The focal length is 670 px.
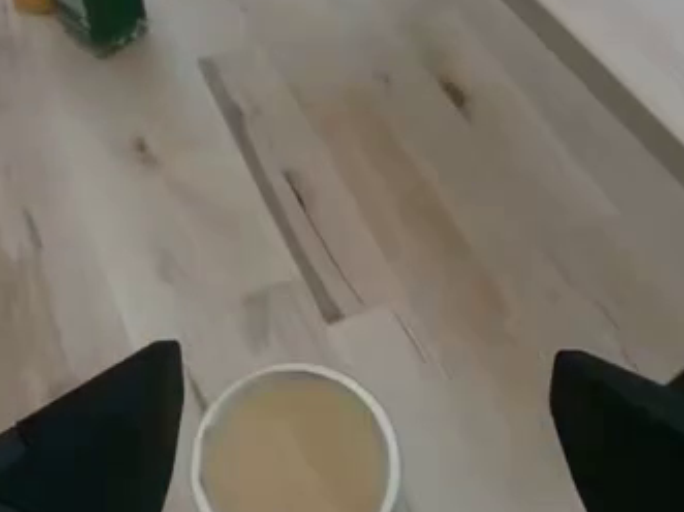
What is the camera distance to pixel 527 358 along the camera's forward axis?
325 millimetres

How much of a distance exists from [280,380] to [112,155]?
0.744ft

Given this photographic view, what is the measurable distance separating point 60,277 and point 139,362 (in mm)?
261

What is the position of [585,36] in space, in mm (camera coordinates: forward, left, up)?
(227, -80, 73)

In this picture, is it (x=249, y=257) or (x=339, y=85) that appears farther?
(x=339, y=85)

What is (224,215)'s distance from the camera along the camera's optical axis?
35.6 centimetres

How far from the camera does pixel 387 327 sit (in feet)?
1.077

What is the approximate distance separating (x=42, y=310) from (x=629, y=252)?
0.301 metres

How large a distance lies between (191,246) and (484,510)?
188 mm

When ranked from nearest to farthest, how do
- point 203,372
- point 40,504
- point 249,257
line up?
point 40,504
point 203,372
point 249,257

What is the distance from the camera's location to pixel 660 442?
0.081 meters

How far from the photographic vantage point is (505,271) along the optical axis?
34.9cm

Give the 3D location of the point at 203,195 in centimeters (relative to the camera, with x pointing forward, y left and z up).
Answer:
(36.1, 7.6, 3.3)

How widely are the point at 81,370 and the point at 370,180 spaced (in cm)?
18.0

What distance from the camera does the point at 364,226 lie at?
0.358 m

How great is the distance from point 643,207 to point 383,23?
0.198 metres

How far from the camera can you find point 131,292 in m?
0.329

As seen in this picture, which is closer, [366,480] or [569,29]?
[366,480]

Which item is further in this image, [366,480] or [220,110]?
[220,110]

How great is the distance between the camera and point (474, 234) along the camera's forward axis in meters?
0.360

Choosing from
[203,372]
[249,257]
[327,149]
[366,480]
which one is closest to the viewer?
[366,480]

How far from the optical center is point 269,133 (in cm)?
38.6

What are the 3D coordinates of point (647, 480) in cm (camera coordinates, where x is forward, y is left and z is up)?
(8.4, -3.7, -2.8)
